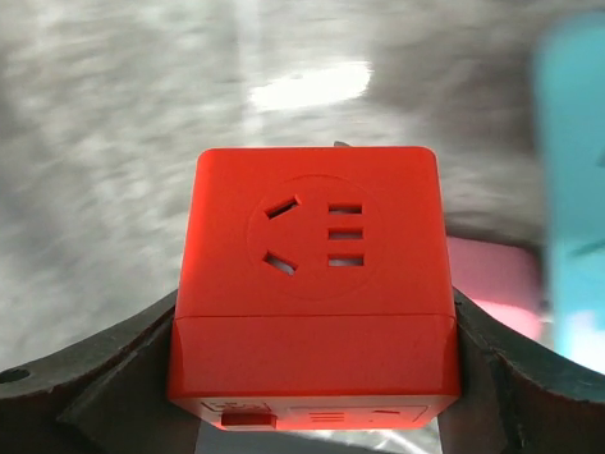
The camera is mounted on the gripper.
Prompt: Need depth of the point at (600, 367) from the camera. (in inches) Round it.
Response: about 6 in

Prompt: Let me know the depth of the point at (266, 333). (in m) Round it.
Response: about 0.10 m

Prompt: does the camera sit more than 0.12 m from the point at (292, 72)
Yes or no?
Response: yes

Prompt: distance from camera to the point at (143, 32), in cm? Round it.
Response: about 22 cm

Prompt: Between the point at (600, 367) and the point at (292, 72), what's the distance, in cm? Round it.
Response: about 15 cm

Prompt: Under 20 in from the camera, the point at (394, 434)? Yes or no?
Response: yes

